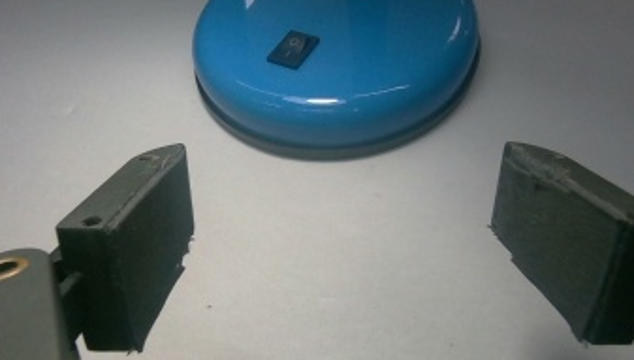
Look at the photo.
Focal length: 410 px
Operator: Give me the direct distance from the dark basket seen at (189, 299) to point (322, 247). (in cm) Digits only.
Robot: No dark basket in this image.
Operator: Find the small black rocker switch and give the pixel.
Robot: (292, 49)
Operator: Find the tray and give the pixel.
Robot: Tray not found.
